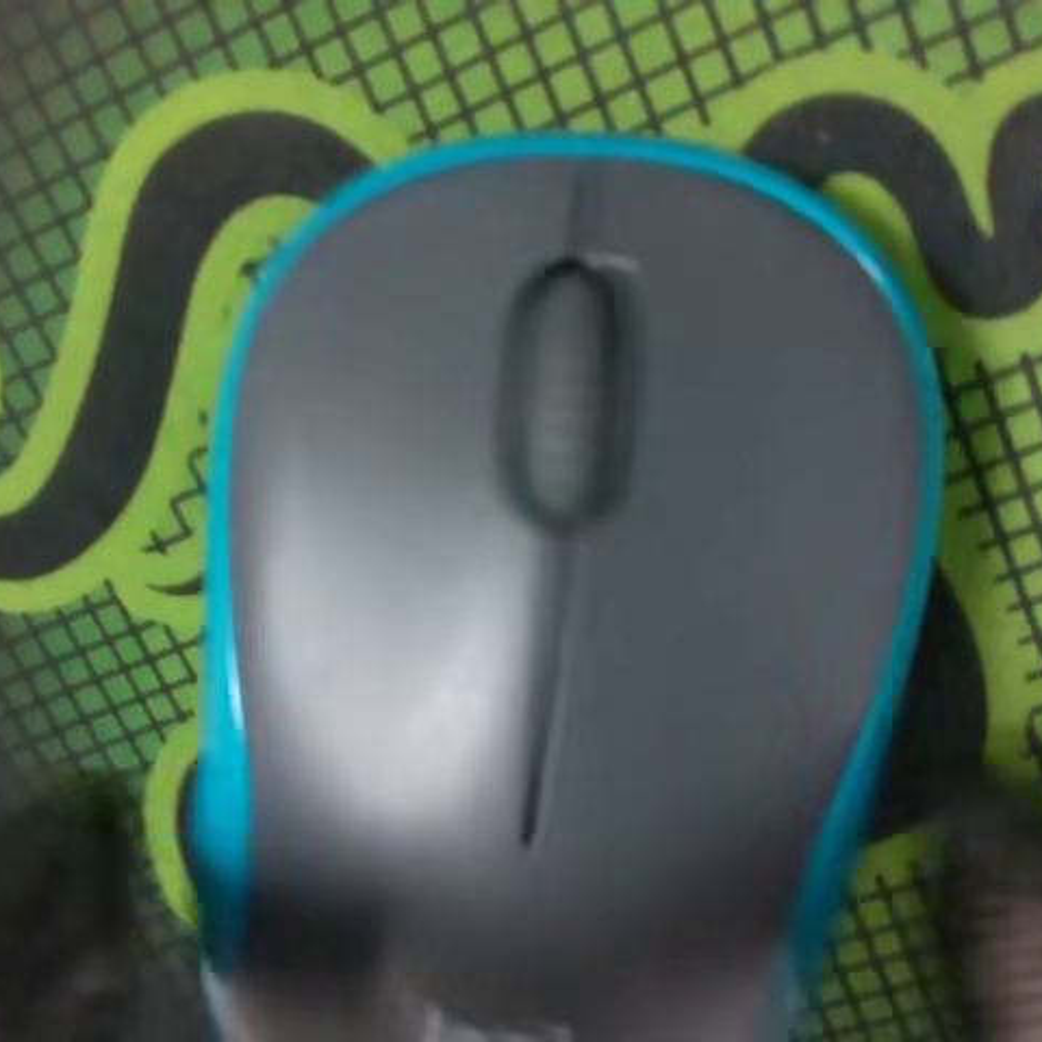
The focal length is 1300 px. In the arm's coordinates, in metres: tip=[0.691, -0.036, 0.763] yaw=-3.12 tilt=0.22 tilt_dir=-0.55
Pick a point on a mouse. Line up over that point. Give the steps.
Mouse: at (578, 450)
Going straight down, the gripper lands at: (522, 865)
Offset right in the image ≈ 0.006 m
Offset up in the image ≈ 0.042 m
Image right, in the arm's axes = (cos(yaw), sin(yaw)) = (cos(-3.12), sin(-3.12)) = (-1.000, -0.022)
Image up, in the arm's axes = (-sin(yaw), cos(yaw)) = (0.022, -1.000)
Move = offset right * image right + offset up * image up = 0.006 * (-1.000, -0.022) + 0.042 * (0.022, -1.000) = (-0.005, -0.042) m
New position = tip + move = (0.691, -0.036) + (-0.005, -0.042) = (0.686, -0.078) m
Distance to move = sqrt((-0.005)^2 + (-0.042)^2) = 0.042 m
Lined up before the move (within 0.02 m)? 0.042 >= 0.02, so no
